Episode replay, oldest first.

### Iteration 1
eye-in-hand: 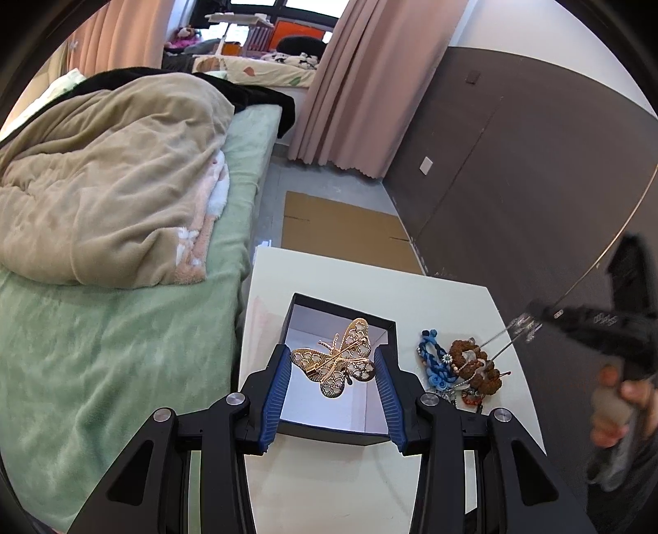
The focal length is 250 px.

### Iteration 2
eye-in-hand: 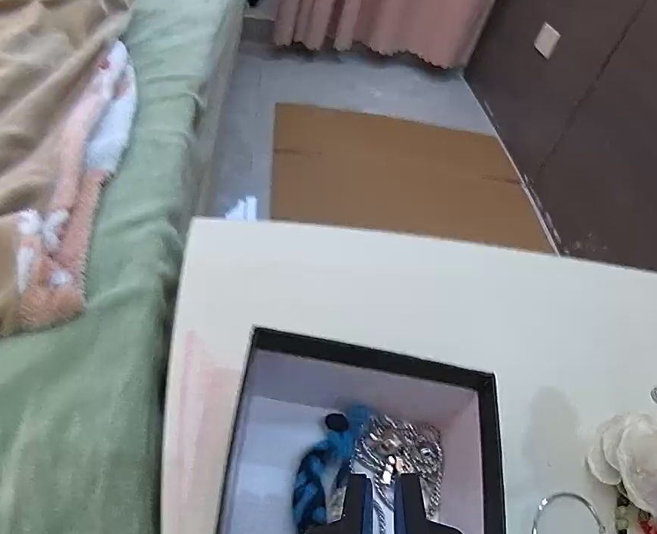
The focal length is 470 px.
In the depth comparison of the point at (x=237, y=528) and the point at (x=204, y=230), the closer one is the point at (x=237, y=528).
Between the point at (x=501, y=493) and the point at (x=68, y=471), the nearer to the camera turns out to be the point at (x=501, y=493).
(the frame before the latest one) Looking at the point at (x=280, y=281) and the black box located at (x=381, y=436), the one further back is the point at (x=280, y=281).
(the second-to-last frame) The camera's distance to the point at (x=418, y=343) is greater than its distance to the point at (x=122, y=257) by 115 millimeters.
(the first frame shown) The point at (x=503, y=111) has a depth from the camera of 684 millimeters.
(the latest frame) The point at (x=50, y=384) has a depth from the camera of 208 millimeters.
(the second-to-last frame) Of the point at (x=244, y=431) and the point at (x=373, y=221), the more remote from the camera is the point at (x=373, y=221).
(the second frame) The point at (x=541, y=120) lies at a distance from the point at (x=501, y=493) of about 1239 millimeters.
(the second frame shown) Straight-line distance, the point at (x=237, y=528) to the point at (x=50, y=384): 124 millimeters.
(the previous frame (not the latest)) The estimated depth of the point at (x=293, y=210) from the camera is 1186 millimeters.
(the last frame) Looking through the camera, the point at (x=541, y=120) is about 1159 millimeters away.
